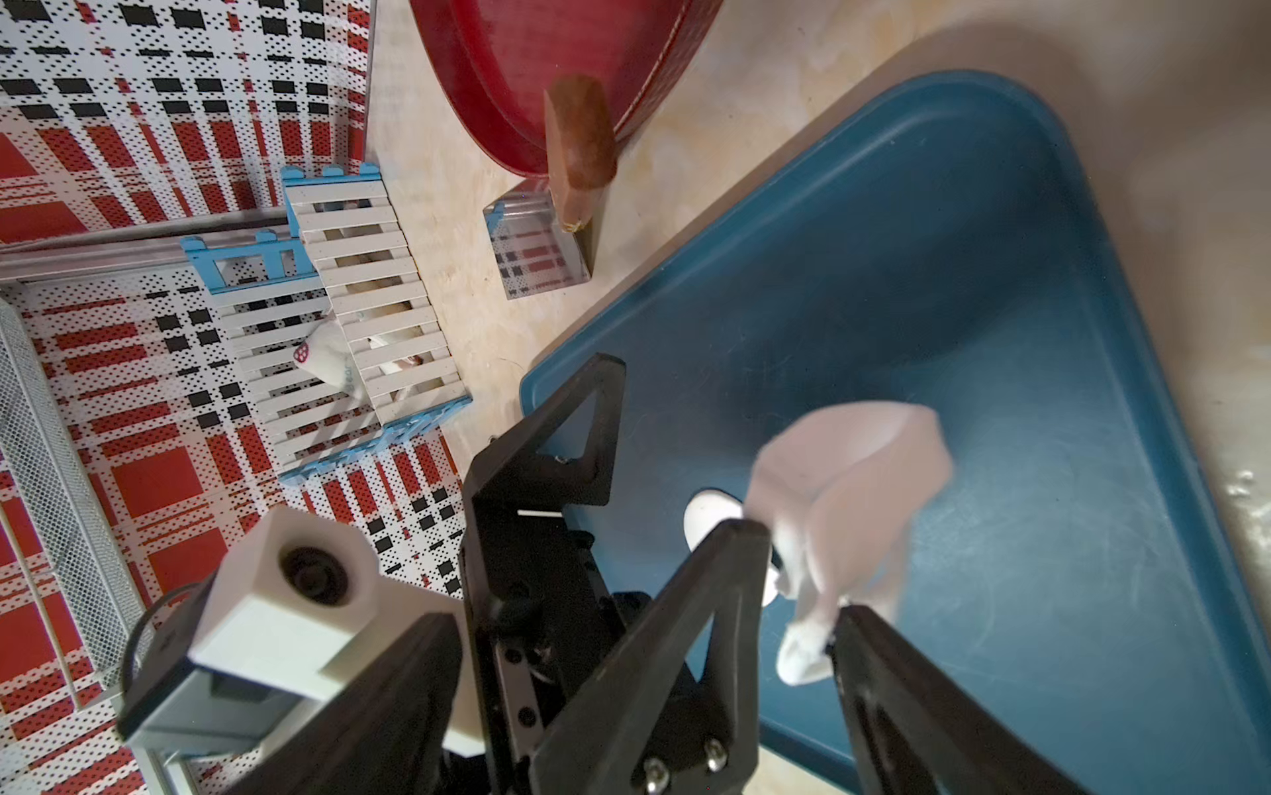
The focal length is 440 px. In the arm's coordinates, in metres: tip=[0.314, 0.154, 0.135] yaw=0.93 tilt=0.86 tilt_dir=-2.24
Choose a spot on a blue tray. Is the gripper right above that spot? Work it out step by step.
Blue tray: pixel (915, 271)
Going straight down, the gripper lands at: (719, 580)
Gap right in the picture ≈ -0.004 m
Gap up in the picture ≈ 0.058 m
Picture right, in the arm's axes = (cos(yaw), sin(yaw)) = (cos(0.93), sin(0.93)) = (0.598, 0.802)
Picture up, in the arm's axes = (-sin(yaw), cos(yaw)) = (-0.802, 0.598)
Move = gap right · picture right + gap up · picture up = -0.004 · (0.598, 0.802) + 0.058 · (-0.802, 0.598) = (-0.049, 0.031) m
New position = tip + move = (0.314, 0.154) + (-0.049, 0.031) = (0.265, 0.185) m
Length of the move = √((-0.049)² + 0.031²) = 0.058 m
Lined up (within 0.02 m)? 0.058 ≥ 0.02, so no
